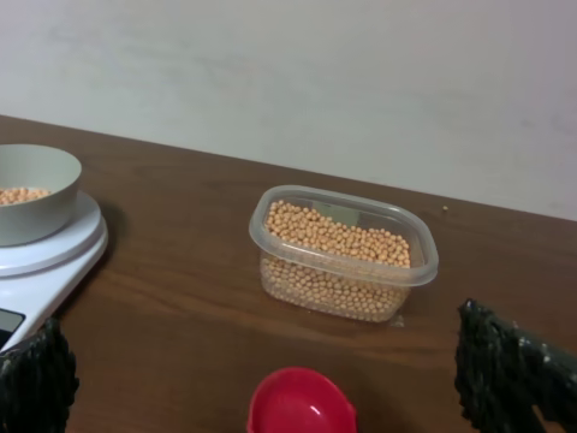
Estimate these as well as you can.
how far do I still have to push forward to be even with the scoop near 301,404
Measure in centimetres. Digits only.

10.7

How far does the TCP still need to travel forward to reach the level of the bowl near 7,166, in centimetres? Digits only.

28.3

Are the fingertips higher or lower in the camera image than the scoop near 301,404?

higher

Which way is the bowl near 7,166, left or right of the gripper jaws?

left

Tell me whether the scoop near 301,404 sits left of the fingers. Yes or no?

no

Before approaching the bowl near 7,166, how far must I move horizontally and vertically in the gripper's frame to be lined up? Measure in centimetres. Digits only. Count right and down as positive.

[-23.7, 4.1]

